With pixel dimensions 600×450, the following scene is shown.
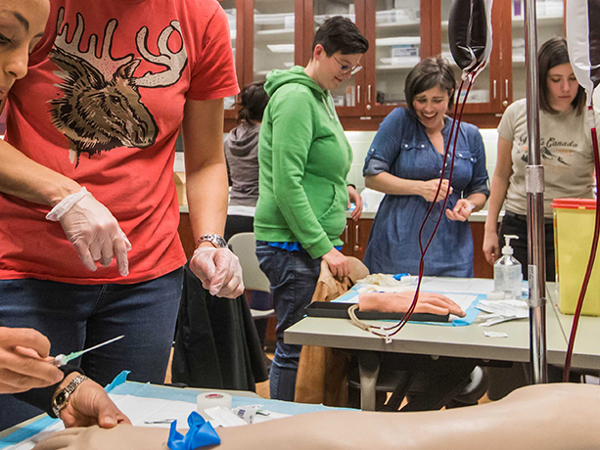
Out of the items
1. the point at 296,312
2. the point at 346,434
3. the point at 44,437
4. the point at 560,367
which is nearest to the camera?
the point at 346,434

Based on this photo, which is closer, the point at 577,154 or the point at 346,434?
the point at 346,434

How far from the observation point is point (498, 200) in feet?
8.91

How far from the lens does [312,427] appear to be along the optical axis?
2.32ft

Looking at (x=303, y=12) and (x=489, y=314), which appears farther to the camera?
(x=303, y=12)

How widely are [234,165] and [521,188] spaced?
176cm

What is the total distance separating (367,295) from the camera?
1694mm

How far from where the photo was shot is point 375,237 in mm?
2600

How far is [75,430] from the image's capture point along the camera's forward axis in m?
0.82

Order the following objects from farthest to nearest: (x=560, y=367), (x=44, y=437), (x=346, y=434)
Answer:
(x=560, y=367) > (x=44, y=437) > (x=346, y=434)

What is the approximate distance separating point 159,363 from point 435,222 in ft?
5.01

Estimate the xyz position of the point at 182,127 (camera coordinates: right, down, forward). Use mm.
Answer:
(-238, -197, 1348)

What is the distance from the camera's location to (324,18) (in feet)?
15.4

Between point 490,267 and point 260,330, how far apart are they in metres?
1.36

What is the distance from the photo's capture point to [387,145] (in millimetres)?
2560

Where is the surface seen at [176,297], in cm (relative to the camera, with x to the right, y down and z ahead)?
(-23, 13, 122)

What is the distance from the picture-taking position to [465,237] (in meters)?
2.53

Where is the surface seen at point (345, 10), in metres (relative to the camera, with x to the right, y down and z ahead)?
(0.31, -1.48, 4.64)

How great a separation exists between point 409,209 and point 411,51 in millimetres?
2354

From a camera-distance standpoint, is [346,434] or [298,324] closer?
[346,434]

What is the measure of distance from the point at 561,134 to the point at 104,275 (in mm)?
1876

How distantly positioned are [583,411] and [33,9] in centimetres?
78

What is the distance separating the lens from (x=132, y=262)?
1137 mm
